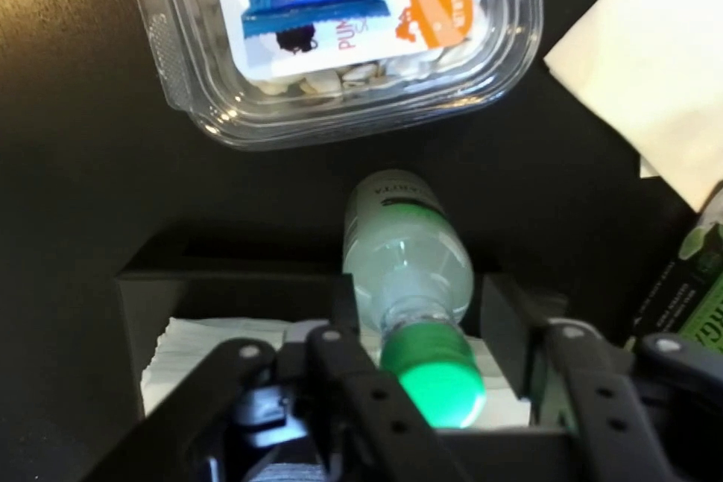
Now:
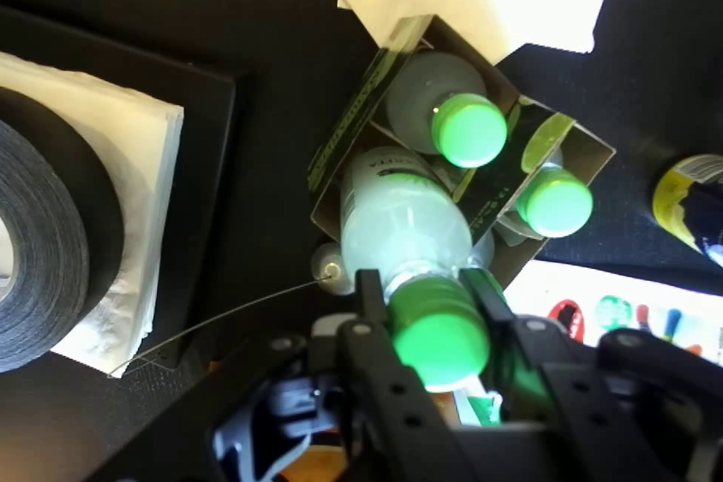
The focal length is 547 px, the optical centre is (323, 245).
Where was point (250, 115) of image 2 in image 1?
hidden
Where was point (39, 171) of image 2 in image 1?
out of view
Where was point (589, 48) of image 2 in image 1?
out of view
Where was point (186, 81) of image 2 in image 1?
hidden
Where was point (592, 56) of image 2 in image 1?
out of view
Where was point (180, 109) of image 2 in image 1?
hidden
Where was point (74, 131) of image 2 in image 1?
hidden
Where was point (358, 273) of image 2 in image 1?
moved
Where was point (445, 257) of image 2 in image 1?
moved
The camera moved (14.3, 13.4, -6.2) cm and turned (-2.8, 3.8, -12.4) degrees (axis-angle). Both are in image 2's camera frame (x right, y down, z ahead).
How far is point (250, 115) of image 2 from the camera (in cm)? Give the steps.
Same point in image 1: hidden, so can't triangulate
Depth ≈ 37.7 cm
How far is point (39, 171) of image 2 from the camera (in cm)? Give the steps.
Same point in image 1: out of view, so can't triangulate
Depth ≈ 26.6 cm
